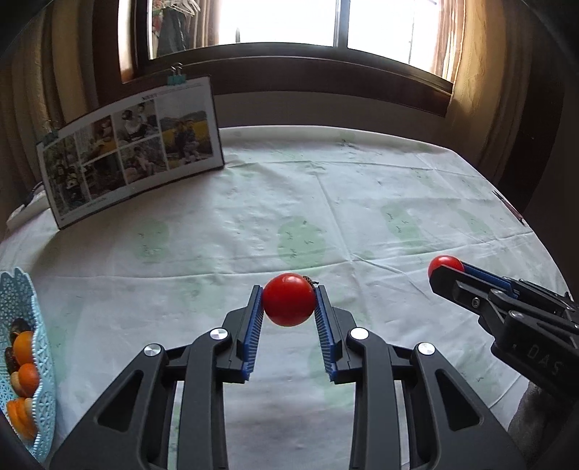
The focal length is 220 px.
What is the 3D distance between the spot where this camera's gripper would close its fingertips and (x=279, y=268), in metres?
0.058

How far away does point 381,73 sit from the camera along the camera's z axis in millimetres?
540

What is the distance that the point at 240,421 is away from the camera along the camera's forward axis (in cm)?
10.0

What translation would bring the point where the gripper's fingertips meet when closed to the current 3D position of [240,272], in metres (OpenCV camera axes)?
(-0.039, -0.006, 0.052)

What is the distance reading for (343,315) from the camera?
93mm

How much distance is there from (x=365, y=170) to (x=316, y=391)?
0.303 metres

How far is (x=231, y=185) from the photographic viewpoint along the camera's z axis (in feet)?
0.894

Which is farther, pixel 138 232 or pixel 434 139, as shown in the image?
pixel 434 139

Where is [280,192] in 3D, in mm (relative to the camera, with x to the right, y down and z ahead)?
(-9, -55, 265)

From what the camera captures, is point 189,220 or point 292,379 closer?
point 292,379

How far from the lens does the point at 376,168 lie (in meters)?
0.326

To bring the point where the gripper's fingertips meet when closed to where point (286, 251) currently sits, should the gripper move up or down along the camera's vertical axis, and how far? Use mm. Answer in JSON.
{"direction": "up", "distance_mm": 22}

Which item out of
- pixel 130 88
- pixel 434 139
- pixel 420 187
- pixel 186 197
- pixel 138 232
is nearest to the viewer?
pixel 138 232

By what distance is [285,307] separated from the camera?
4.23 inches

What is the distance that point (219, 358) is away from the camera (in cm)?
6.8

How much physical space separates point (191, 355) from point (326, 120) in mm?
719

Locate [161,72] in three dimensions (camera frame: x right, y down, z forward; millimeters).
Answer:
(-381, -501, 453)

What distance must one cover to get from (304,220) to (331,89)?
576mm

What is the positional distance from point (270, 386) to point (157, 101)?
34.0cm

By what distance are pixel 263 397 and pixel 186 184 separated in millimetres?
268

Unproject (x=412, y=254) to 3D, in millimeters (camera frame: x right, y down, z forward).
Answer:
(128, 17, 203)

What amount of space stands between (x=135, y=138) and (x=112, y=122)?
0.153 feet

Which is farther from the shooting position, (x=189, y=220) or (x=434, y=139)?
(x=434, y=139)

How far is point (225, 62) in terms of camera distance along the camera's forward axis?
18.81 inches

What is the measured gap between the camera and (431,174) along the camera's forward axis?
338 millimetres

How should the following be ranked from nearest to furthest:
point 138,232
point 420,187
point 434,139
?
point 138,232, point 420,187, point 434,139

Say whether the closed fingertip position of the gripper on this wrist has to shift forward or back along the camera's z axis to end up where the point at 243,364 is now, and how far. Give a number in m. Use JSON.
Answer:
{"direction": "back", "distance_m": 0.064}
